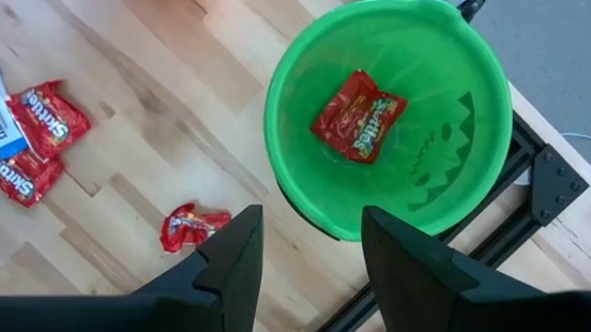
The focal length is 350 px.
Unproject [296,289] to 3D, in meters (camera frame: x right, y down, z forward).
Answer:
(0.000, 0.136, 0.382)

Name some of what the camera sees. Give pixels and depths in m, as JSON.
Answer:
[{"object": "green pail", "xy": [451, 190], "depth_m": 0.262}]

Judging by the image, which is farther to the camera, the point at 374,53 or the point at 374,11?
the point at 374,53

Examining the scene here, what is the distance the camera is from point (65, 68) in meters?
0.365

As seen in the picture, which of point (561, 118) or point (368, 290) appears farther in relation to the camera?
point (561, 118)

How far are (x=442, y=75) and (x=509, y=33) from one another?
3.765 ft

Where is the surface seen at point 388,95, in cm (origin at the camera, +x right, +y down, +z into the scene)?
(9.3, -7.0, 35.1)

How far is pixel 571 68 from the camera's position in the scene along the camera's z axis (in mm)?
1187

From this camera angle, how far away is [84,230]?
37.8 cm

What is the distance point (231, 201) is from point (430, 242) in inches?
12.34

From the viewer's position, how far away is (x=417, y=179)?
0.310 m

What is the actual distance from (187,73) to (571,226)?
442mm

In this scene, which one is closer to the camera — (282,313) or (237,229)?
(237,229)

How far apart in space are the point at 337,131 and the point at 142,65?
0.217 metres

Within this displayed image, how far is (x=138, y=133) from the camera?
371mm

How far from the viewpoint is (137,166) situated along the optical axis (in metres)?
0.373

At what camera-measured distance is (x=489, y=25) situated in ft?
3.854

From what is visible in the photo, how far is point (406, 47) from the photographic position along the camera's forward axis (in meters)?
0.276
